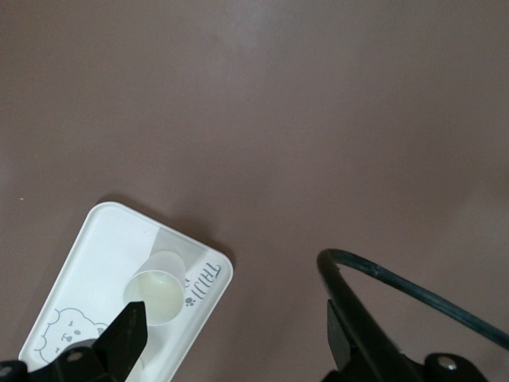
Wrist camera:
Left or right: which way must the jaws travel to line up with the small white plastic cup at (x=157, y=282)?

left

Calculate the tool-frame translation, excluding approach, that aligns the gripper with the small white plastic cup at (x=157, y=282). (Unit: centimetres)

11.4 to the left, 8.4 down

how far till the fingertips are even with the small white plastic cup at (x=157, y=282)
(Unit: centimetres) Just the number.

22.6

